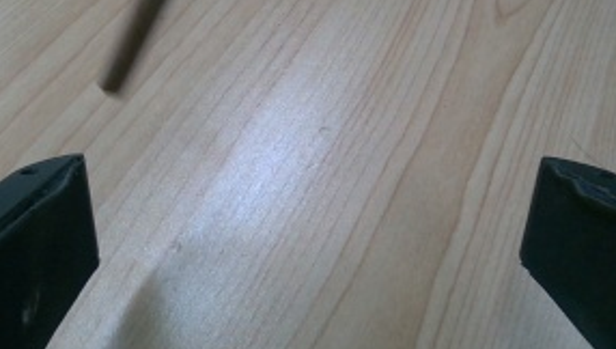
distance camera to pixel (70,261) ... 0.078 m
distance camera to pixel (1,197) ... 0.066 m
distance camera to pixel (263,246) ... 0.124 m
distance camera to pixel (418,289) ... 0.122 m
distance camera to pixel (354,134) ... 0.143 m
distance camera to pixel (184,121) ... 0.140 m
